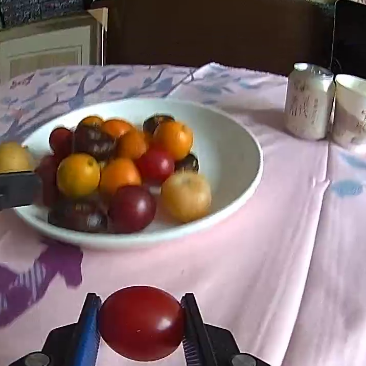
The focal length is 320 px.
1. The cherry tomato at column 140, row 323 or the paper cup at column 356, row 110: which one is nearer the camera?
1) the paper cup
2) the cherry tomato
2
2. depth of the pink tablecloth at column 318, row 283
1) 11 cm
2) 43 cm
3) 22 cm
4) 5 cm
3
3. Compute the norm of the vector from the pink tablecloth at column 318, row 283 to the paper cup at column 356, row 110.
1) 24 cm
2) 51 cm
1
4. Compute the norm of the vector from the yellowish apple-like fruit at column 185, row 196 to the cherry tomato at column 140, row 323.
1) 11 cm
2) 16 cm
2
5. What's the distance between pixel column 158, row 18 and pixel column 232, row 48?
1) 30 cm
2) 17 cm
1
